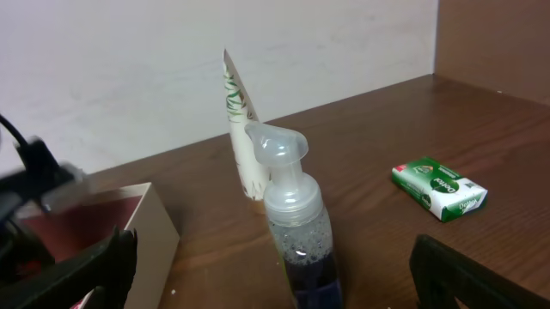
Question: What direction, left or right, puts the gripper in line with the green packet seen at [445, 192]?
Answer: right

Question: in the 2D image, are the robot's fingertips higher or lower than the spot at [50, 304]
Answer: higher

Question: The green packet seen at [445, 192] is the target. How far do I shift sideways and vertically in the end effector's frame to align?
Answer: right 18.6 cm / down 9.2 cm

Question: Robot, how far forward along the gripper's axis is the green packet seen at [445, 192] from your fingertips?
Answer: 18.4 cm

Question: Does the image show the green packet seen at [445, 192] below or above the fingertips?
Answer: above

